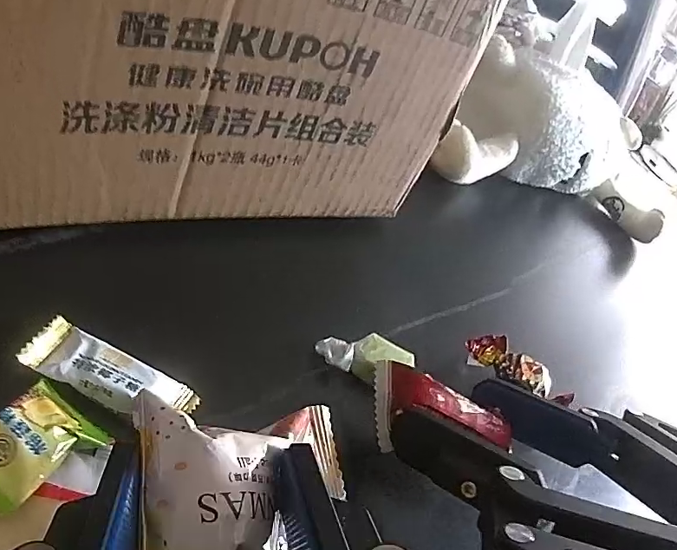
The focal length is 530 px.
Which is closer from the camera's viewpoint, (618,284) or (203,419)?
(203,419)

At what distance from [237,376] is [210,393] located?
0.044ft

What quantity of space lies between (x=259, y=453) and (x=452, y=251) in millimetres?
215

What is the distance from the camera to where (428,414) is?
165 millimetres

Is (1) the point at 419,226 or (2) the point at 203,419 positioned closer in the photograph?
(2) the point at 203,419

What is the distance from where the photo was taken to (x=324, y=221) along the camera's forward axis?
10.79 inches

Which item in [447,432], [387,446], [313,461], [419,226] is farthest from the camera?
[419,226]

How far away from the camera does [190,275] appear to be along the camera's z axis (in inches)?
8.31

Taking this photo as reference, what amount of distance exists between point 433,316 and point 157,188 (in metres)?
0.14

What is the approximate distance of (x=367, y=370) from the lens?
0.682 feet

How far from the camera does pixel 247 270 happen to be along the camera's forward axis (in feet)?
0.74

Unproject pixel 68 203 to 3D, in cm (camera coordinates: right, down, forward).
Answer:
(-10.2, -3.0, 18.5)

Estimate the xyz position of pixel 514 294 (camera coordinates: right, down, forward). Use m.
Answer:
(0.106, 0.010, 0.308)

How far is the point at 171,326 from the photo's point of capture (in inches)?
7.45

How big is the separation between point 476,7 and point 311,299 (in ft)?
0.48

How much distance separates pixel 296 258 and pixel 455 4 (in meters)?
0.13

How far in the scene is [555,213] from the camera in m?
0.43

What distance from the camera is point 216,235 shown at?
234 millimetres

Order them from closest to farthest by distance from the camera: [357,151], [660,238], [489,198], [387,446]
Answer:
[387,446], [357,151], [489,198], [660,238]

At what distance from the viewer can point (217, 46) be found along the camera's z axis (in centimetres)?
16.5

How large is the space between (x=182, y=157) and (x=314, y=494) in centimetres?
14.5

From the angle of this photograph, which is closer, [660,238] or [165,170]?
[165,170]

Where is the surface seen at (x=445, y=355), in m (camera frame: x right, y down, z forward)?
(0.050, 0.036, 0.244)
